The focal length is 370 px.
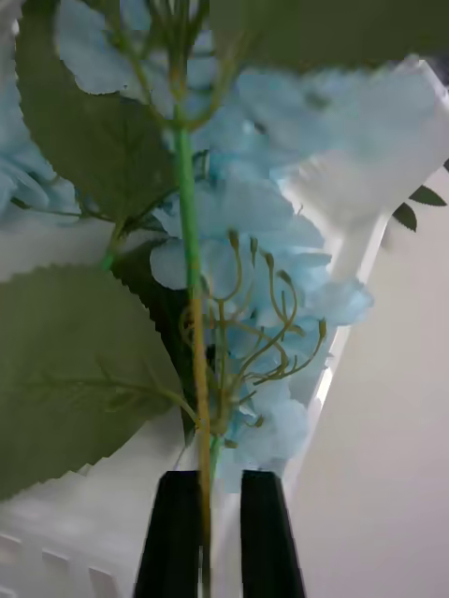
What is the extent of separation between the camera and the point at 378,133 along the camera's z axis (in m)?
0.275

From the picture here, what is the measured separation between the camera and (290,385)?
25.4cm

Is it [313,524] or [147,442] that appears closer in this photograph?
[147,442]

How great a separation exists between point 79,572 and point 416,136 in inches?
13.40

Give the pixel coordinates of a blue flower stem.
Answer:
(190,224)

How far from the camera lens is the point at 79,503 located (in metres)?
0.199

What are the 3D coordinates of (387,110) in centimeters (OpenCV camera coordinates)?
(11.8, -13.6, 26.0)

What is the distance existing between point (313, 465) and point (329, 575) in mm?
84

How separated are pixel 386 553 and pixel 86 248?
1.154 ft

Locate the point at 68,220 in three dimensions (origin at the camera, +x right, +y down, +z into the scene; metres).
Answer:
(-0.093, -0.048, 0.222)

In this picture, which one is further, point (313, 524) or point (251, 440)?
point (313, 524)

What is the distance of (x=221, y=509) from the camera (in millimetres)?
240

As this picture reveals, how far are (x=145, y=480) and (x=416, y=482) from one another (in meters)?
0.275

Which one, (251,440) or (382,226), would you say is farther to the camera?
(382,226)

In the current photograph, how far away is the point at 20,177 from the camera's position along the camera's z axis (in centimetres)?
20.4

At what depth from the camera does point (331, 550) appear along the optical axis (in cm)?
28.7

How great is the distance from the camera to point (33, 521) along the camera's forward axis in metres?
0.182

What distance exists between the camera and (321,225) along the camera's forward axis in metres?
0.326
